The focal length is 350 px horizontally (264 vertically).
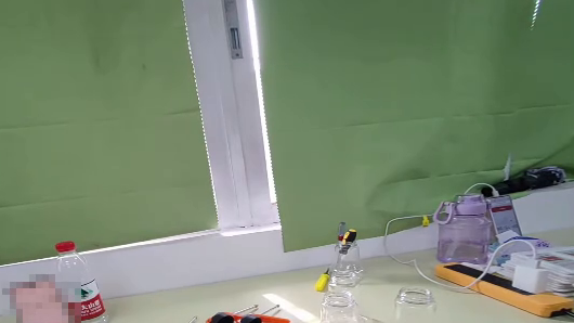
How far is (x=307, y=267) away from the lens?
2.802 feet

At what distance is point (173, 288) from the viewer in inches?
28.08

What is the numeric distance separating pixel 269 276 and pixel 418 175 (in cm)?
52.5

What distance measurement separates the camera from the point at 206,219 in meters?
0.77

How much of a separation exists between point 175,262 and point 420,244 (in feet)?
2.09

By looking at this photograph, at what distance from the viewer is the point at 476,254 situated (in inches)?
33.91

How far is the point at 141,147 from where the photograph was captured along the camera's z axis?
687 mm

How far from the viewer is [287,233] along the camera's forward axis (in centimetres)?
81.9

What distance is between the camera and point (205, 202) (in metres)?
0.76

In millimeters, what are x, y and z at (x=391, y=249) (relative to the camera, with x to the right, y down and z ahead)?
(269, 304, 940)

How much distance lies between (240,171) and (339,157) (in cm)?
22.9

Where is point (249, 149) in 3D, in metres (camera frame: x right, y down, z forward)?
(-0.091, -0.038, 0.859)

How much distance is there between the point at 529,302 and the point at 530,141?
2.534 ft

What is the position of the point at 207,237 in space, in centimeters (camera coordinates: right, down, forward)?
(-18.1, 22.9, 76.9)

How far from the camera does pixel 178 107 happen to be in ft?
2.35

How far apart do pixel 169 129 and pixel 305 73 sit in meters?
0.31

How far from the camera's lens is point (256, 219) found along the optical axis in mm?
873

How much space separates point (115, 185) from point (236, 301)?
410 mm
